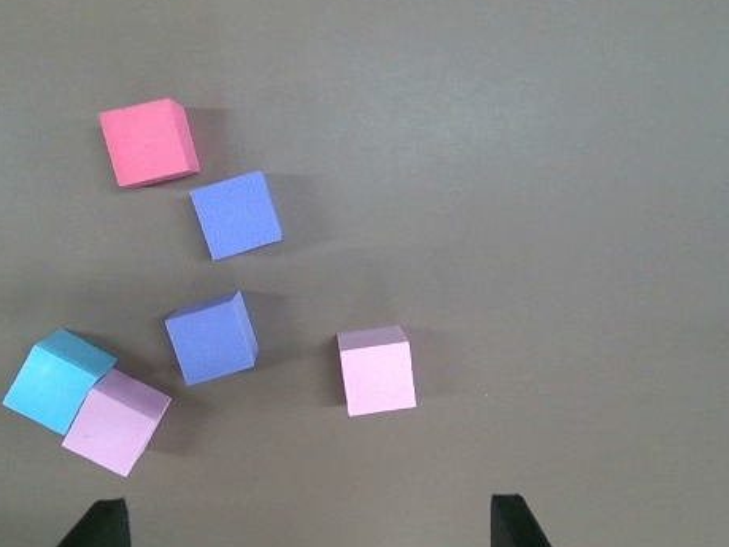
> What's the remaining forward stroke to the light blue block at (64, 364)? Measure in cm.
35.8
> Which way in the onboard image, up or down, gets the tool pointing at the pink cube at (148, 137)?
up
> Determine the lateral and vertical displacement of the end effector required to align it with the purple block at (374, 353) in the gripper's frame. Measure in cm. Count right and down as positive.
3.4, 4.3
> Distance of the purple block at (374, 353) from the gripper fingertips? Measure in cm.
37.0
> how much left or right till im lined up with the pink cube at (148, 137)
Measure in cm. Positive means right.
-15.0
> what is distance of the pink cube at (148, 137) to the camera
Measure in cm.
49.6
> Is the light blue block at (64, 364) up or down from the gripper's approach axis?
down
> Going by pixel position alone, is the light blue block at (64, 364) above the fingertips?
yes
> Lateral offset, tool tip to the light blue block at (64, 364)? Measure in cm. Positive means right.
-23.2
